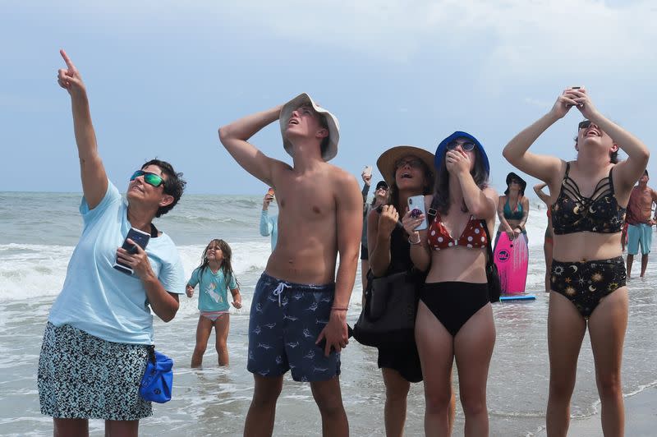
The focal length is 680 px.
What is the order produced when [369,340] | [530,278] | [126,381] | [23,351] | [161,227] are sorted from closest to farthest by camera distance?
[126,381] → [369,340] → [23,351] → [530,278] → [161,227]

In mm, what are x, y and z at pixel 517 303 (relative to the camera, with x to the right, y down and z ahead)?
(2925, 1313, 10578)

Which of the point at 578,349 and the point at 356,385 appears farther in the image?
the point at 356,385

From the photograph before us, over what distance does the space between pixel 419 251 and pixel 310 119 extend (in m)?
0.95

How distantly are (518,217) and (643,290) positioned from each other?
2842 millimetres

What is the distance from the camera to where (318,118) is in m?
3.84

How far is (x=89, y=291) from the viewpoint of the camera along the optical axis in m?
3.28

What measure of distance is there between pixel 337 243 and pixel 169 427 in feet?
7.95

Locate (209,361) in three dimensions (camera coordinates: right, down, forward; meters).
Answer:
(-1.29, 1.53, 7.37)

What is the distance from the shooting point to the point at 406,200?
4.10 meters

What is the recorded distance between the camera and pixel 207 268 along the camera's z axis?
731cm

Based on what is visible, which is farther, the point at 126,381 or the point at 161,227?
the point at 161,227

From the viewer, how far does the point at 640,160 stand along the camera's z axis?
12.2 ft

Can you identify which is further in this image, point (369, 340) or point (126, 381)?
point (369, 340)

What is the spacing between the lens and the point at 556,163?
401 cm

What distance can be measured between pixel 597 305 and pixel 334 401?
5.07ft

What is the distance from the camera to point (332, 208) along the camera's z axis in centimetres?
368

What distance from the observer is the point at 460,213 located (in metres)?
3.79

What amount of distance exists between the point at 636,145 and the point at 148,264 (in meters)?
2.65

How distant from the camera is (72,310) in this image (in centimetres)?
326

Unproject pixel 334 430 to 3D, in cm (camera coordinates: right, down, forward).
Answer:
(3, 111, 360)

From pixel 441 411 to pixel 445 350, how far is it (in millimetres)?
324

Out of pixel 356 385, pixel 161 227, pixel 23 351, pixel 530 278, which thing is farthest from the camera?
pixel 161 227
